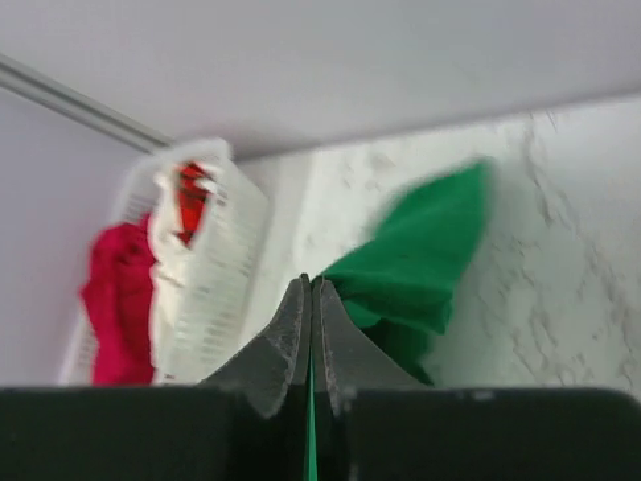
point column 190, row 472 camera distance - 0.031m.
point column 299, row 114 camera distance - 0.562m.
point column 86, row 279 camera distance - 0.711m.
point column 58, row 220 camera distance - 0.683m.
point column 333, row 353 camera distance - 0.092m.
